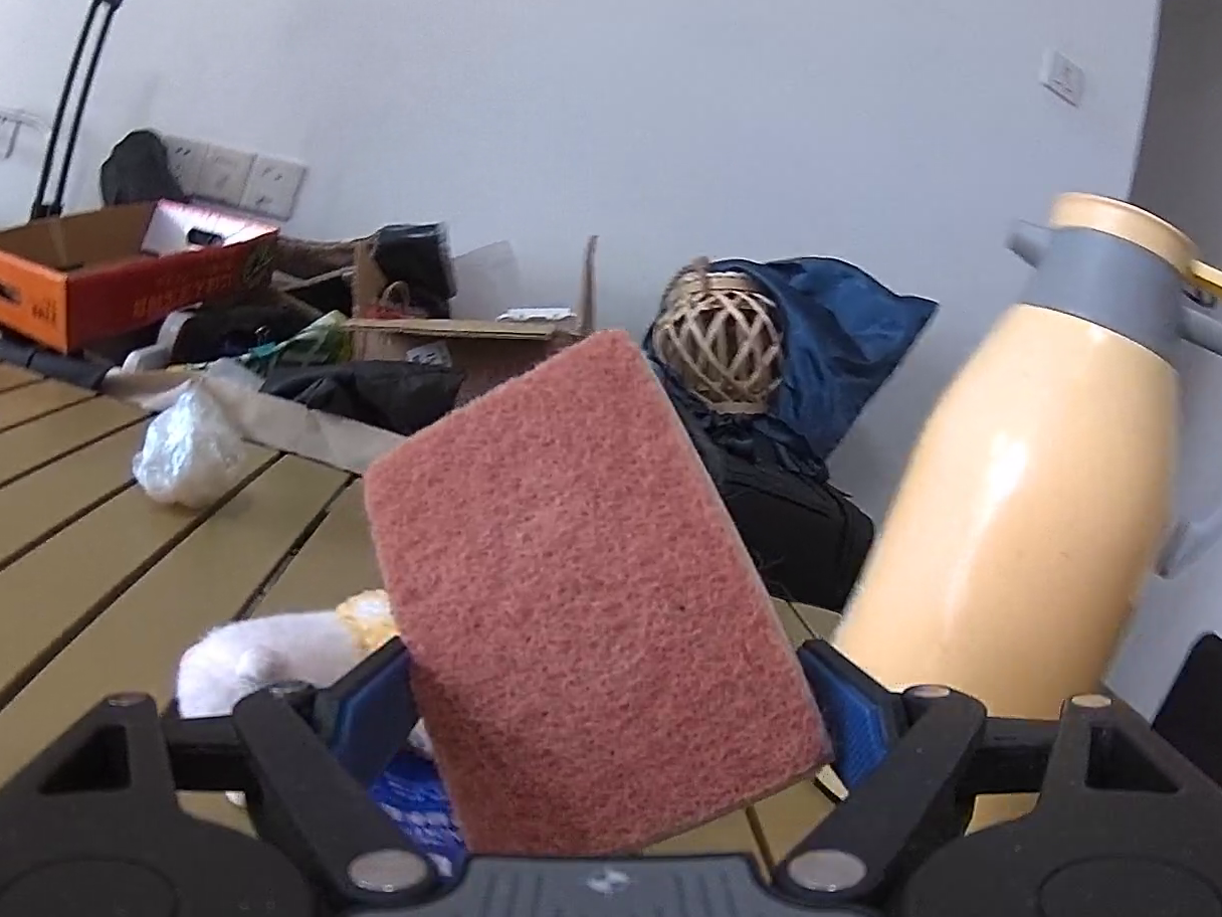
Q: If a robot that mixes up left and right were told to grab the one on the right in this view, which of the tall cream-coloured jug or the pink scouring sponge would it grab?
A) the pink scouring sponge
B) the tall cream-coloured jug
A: A
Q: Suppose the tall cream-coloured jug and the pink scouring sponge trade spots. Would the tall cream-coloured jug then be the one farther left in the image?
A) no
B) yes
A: B
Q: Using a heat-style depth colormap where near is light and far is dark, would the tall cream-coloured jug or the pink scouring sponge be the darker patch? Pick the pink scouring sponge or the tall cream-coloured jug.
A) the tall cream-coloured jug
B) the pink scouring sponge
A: A
